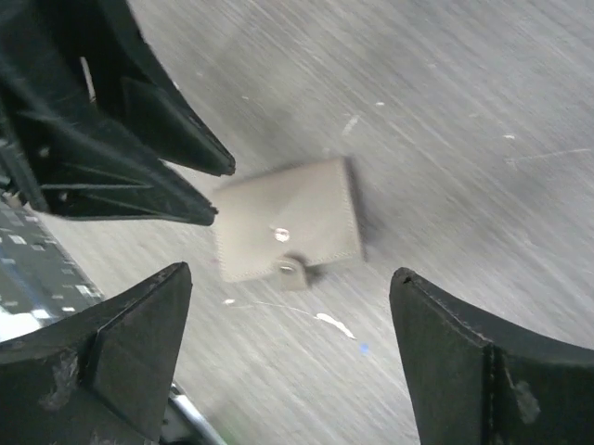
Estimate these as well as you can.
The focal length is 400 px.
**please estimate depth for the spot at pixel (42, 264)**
0.391m

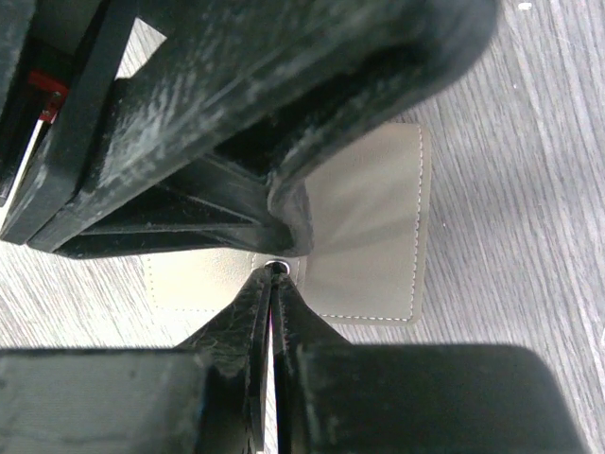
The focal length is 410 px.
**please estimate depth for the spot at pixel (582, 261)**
0.166m

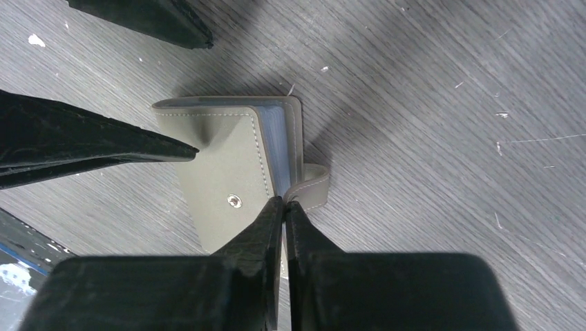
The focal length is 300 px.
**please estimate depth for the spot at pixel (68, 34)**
0.167m

